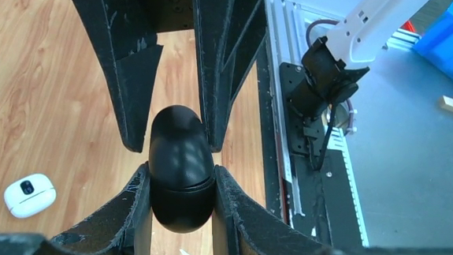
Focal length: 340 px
Input: At which pixel can you see the white case, and how far away, in centimetres? Write 'NOT_FOUND' for anything that's not in the picture.
Output: (30,195), 39.2 centimetres
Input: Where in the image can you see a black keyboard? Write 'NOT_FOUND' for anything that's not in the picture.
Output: NOT_FOUND
Input: Find a glossy black oval charging case and give the pixel. Write 'NOT_FOUND' for anything that's not in the picture.
Output: (181,168)
